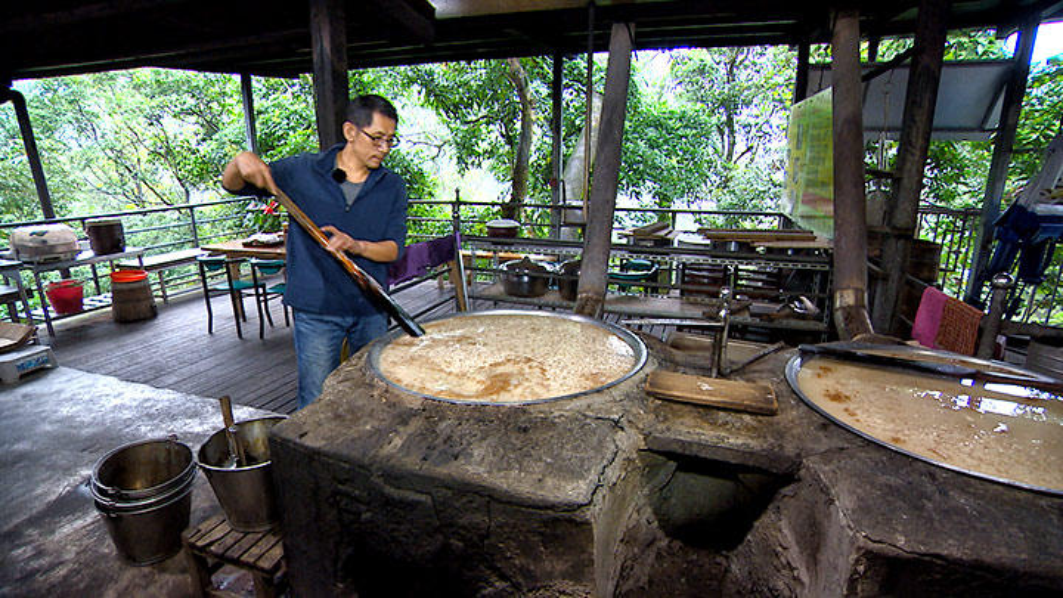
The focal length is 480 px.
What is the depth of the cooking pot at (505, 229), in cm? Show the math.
Edges: (485, 227), (520, 227)
True size ≈ 38.4 cm
Apparent size = 520 - 485 = 35 px
Depth = focal length · true size / apparent size = 480 · 38.4 / 35 = 526.6 cm
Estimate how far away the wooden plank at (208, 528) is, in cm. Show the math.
Edges: (184, 544), (226, 520)
True size ≈ 21.4 cm
Apparent size = √((226 - 184)² + (544 - 520)²) = 48 px
Depth = focal length · true size / apparent size = 480 · 21.4 / 48 = 214.0 cm
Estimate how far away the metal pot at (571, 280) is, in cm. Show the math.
Edges: (571, 260), (566, 300)
True size ≈ 39.3 cm
Apparent size = √((571 - 566)² + (300 - 260)²) = 40 px
Depth = focal length · true size / apparent size = 480 · 39.3 / 40 = 471.6 cm
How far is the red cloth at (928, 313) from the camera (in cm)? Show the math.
Edges: (937, 289), (921, 345)
True size ≈ 37.4 cm
Apparent size = √((937 - 921)² + (345 - 289)²) = 58 px
Depth = focal length · true size / apparent size = 480 · 37.4 / 58 = 309.5 cm
